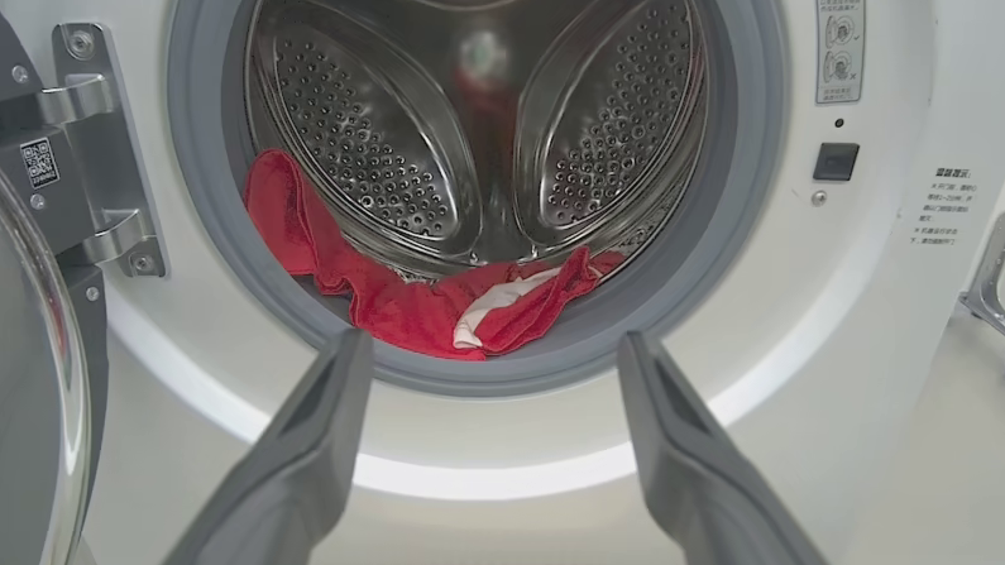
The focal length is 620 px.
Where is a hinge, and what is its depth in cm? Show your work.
Location: (81, 108)
Edge pixels: (57, 26), (113, 261)
Size in pixels = √((113 - 57)² + (261 - 26)²) = 242 px
Actual size ≈ 11.5 cm
Distance from the camera = focal length × actual size / size in pixels = 620 × 11.5 / 242 = 29.5 cm
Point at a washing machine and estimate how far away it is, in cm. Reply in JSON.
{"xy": [575, 76], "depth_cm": 62.1}
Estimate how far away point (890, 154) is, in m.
0.320
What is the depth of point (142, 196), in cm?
32.7
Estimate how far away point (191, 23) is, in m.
0.292
